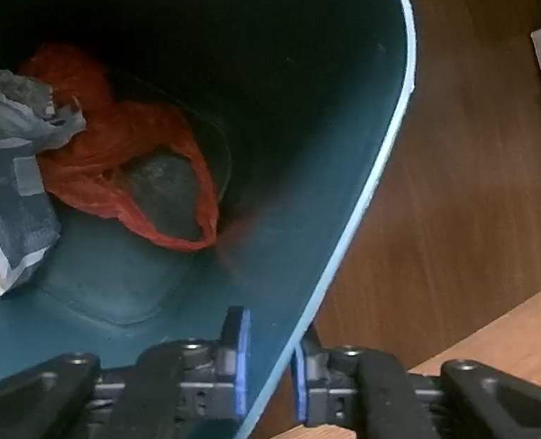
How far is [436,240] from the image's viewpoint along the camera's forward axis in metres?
0.51

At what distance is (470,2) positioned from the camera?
0.51 meters

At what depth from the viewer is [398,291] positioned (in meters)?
0.49

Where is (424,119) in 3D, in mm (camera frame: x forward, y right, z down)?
(496, 157, -100)

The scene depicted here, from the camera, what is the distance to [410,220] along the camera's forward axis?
496mm

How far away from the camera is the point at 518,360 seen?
321 millimetres

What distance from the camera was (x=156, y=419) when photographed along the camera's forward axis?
0.07m

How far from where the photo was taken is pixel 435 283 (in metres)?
0.51

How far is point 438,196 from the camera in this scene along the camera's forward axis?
507 millimetres

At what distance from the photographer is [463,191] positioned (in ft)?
1.70
